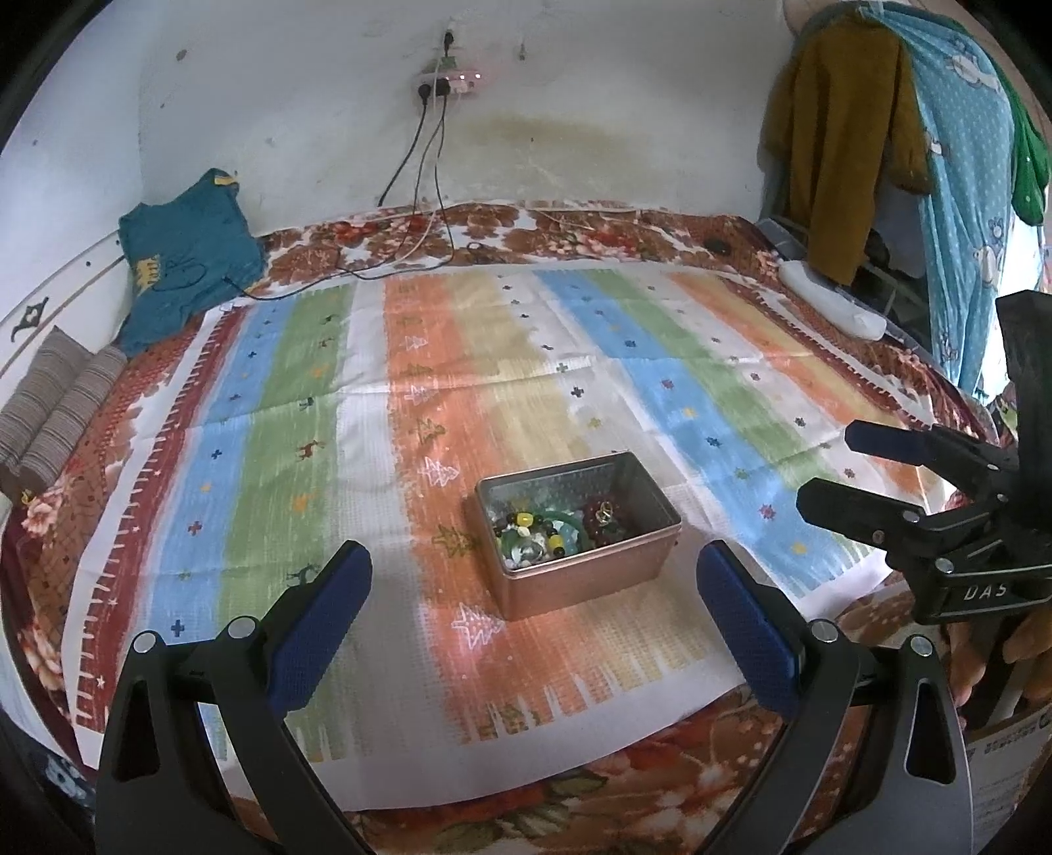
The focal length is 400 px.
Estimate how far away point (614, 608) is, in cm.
29.5
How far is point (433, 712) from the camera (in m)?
0.21
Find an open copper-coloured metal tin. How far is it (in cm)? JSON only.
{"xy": [586, 573], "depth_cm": 27.3}
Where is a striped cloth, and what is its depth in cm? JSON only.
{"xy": [461, 369], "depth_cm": 53.4}
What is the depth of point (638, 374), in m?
0.55
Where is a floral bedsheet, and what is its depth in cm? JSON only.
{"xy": [526, 224], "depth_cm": 99.0}
